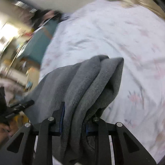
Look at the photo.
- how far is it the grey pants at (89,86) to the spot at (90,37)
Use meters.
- Roughly 0.386 meters.
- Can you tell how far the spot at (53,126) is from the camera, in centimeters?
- Roughly 6.6 centimeters.
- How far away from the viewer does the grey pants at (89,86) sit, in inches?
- Roughly 3.5 inches.
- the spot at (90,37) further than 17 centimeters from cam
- Yes.
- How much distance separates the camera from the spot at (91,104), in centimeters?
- Roughly 8.0 centimeters.
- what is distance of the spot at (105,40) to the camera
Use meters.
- Roughly 0.313 meters.
